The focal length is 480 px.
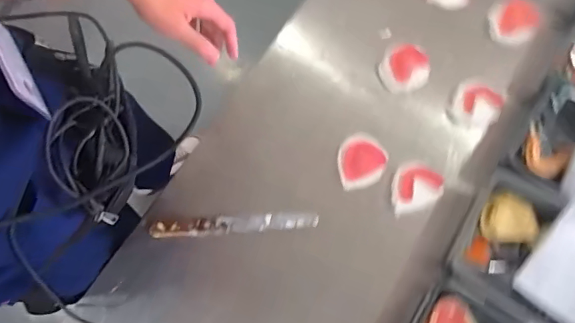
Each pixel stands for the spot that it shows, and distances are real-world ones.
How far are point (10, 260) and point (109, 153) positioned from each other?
0.498 feet

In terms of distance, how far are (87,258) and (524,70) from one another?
77.7 centimetres

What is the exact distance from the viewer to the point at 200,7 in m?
0.542

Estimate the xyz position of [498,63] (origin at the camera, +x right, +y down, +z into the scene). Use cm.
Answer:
(38.3, -17.8, 86.6)

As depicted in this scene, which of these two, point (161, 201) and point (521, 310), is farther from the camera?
point (161, 201)

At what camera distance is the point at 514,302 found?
2.071ft

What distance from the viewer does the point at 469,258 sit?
0.699m

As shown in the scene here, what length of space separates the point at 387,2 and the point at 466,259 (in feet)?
1.750

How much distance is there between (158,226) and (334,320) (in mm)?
293

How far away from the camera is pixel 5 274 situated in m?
0.485

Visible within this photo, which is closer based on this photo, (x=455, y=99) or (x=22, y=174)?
(x=22, y=174)

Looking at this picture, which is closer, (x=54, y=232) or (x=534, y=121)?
(x=54, y=232)

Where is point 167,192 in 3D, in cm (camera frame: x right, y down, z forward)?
(-19.5, 5.0, 77.3)

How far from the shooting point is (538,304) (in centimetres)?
62.2

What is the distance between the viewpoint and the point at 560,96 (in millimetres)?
675

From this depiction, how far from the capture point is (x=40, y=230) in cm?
49.0

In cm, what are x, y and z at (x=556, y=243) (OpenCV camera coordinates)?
(36.8, 11.3, 65.2)

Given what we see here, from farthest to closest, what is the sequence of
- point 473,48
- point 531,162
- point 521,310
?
point 473,48 > point 531,162 > point 521,310

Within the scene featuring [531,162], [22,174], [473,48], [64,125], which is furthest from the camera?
[473,48]

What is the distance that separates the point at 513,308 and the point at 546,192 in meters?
0.166

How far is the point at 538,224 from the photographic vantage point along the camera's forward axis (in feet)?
2.196

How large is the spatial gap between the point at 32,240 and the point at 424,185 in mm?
516

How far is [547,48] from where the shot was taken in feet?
2.698
